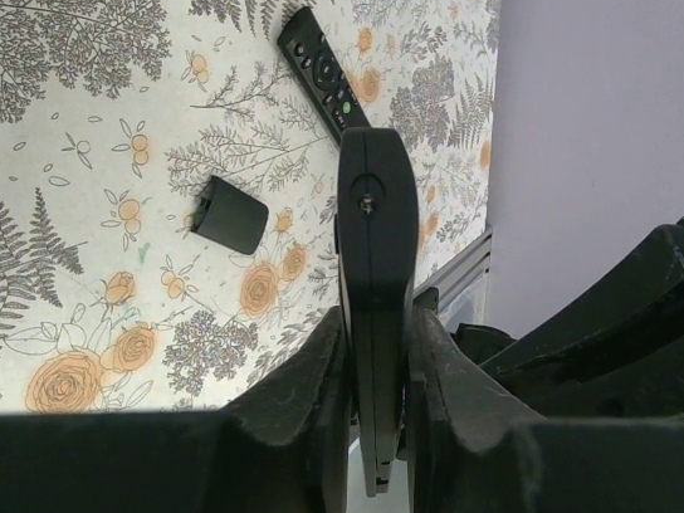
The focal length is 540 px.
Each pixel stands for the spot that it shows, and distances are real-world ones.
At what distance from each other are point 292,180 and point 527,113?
0.47 meters

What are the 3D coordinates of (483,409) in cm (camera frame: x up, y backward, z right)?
(-2.2, -7.6, 2.0)

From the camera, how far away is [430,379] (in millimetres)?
90

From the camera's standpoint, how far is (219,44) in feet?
1.09

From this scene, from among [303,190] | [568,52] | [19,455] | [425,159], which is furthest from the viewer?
[568,52]

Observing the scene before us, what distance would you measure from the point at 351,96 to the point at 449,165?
0.839ft

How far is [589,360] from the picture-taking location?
0.582 ft

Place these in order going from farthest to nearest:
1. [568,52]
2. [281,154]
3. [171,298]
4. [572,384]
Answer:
1. [568,52]
2. [281,154]
3. [171,298]
4. [572,384]

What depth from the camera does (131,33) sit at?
28.7 cm

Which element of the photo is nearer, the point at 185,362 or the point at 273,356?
the point at 185,362

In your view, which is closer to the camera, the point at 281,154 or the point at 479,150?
the point at 281,154

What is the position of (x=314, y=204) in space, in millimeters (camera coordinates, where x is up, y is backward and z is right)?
(43, -447, -21)

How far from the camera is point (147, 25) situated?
0.960 feet

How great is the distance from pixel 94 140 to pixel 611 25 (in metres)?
0.64

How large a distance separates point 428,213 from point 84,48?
0.43 metres

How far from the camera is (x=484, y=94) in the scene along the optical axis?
71.3 centimetres

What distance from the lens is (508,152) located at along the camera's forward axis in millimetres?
786

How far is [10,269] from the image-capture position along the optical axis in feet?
0.86

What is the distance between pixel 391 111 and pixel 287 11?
168 millimetres

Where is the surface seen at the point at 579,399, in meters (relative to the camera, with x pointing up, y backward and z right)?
(-0.045, -0.165, 0.075)

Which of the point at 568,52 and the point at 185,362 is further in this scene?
the point at 568,52

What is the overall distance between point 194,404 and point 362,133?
327 millimetres

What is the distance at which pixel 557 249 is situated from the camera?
0.80 m
